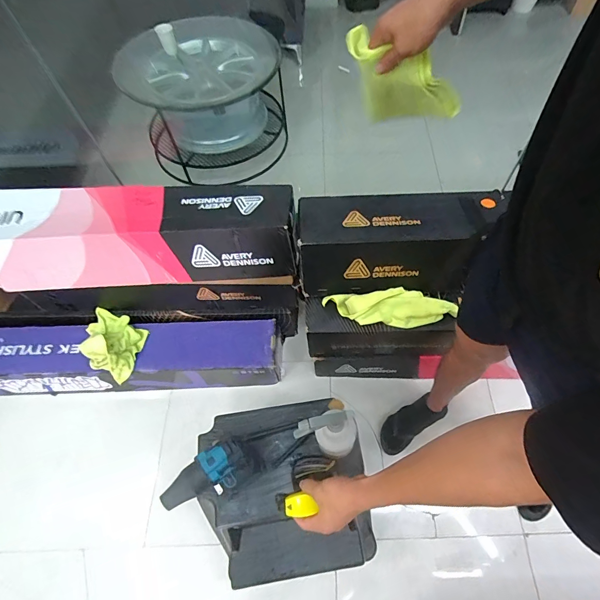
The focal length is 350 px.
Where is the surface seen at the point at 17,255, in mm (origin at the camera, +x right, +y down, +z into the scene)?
(-777, -119, 1060)

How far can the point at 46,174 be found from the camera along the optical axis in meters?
1.18

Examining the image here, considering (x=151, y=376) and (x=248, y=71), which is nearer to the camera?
(x=151, y=376)

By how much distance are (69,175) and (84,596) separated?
1.28m

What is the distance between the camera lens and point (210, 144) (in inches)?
69.85

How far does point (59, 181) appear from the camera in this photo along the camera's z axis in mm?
1204

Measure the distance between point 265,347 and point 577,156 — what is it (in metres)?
1.05

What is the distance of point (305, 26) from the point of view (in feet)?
7.04

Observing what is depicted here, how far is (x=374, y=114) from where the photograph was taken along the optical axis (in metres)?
0.69

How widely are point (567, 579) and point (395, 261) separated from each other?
3.421ft

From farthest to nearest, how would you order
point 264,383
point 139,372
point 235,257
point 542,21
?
point 542,21
point 264,383
point 139,372
point 235,257

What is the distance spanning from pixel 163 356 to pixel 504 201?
1183 millimetres

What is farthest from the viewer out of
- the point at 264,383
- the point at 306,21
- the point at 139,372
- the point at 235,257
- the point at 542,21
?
the point at 306,21

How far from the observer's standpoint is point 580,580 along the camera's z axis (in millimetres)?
890

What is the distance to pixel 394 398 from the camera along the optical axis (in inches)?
49.41

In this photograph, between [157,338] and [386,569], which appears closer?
[386,569]

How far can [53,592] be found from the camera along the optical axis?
3.501ft

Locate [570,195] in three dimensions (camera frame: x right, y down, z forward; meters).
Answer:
(0.266, -0.102, 0.328)

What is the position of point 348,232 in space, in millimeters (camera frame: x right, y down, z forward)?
(135, -178, 953)

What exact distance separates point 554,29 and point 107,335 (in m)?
2.34

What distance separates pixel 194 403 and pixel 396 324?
31.85 inches

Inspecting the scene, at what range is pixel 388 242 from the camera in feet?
3.01
